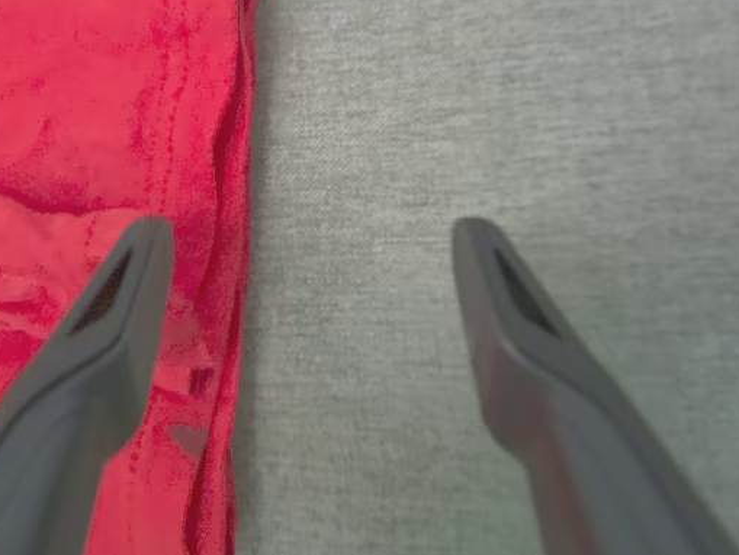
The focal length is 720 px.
Estimate depth: the surface at [203, 150]. [m] 0.142 m
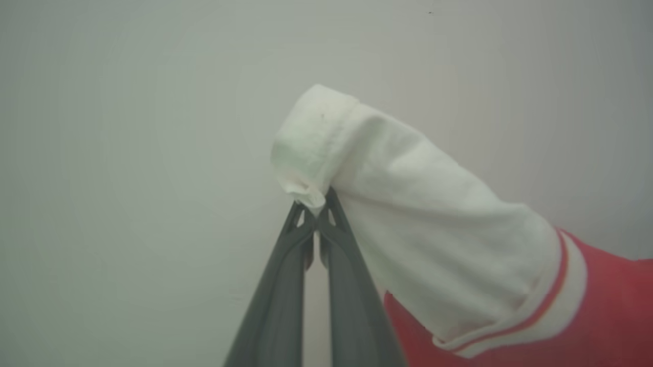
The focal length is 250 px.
Estimate depth: the surface at [317, 58]. [m] 0.262 m
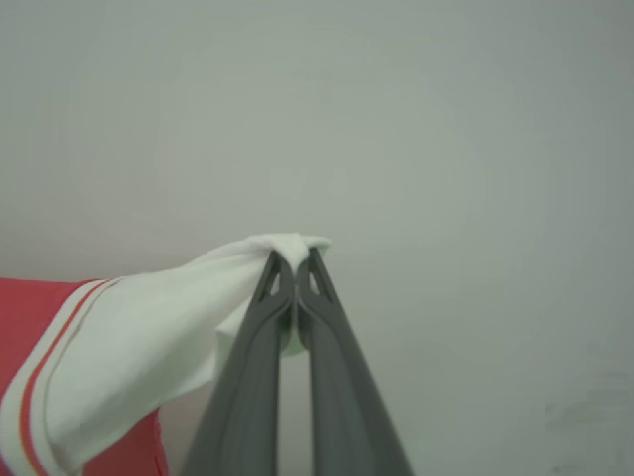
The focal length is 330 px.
Estimate depth: the surface at [424, 212]. [m] 0.327 m
